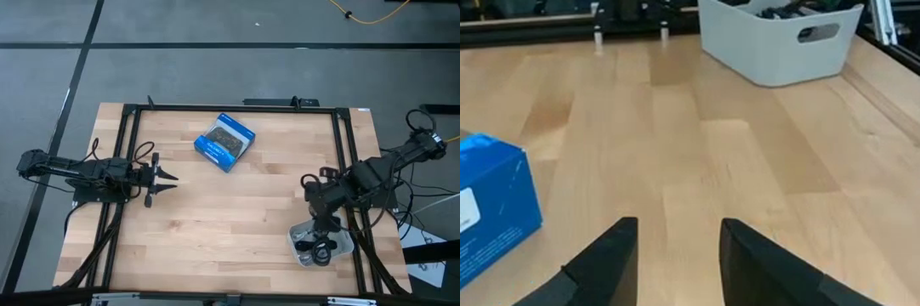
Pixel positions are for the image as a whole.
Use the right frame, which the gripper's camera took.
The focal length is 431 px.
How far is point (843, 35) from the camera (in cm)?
49.5
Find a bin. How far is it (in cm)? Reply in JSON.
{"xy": [782, 40], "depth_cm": 46.8}
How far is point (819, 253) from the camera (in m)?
0.286
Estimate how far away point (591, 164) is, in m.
0.394
